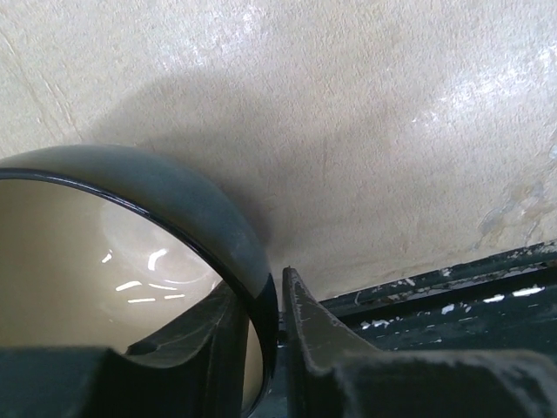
distance between the surface at (356, 151) and the surface at (551, 19)	7.3 cm.
distance the surface at (88, 149) to the surface at (383, 86)	9.9 cm.
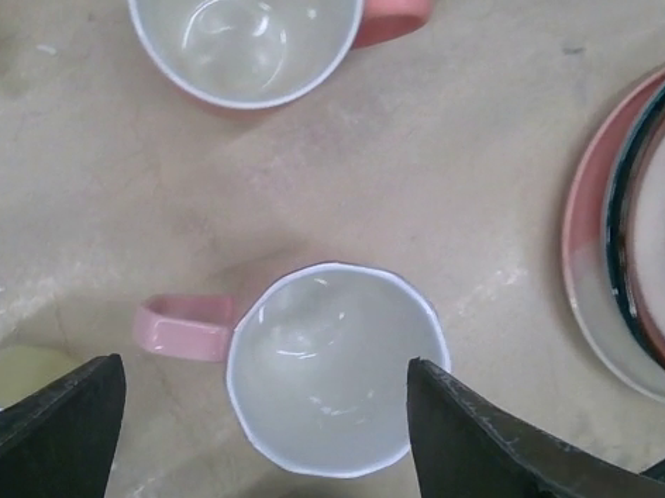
distance between the surface at (488, 352) and the surface at (207, 234)	17.5 cm.
distance the surface at (186, 298) to the surface at (121, 476)	10.7 cm.
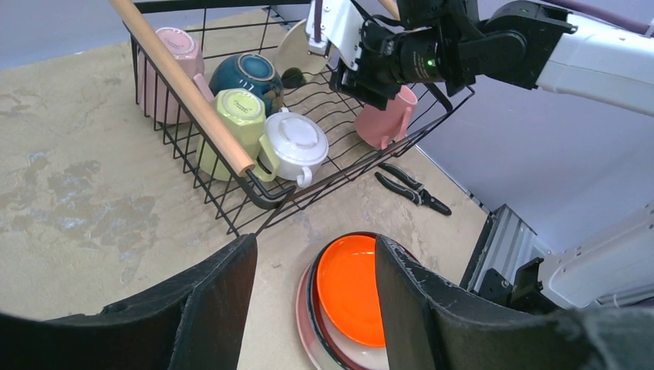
distance between the surface at (217, 274) and the surface at (205, 268)	0.6 cm.
distance the surface at (295, 334) to the surface at (565, 83)	40.5 cm.
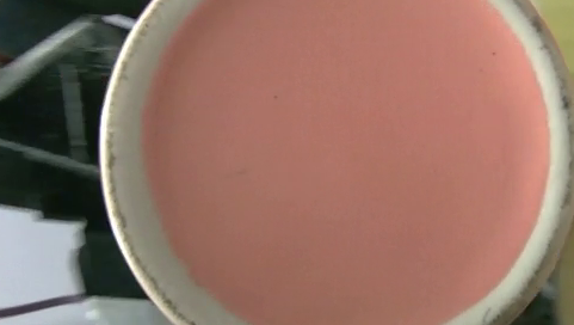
distance between the surface at (217, 50) and the surface at (273, 63)	0.8 cm.
distance the surface at (343, 221) to the surface at (494, 17)	3.4 cm.
